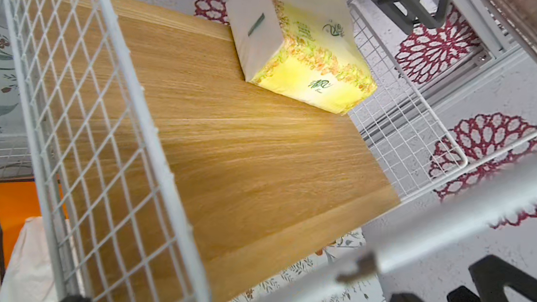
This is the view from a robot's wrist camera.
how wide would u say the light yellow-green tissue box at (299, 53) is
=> 0.067m
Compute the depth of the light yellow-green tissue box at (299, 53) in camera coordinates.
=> 0.234m
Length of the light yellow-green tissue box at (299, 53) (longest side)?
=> 0.143m
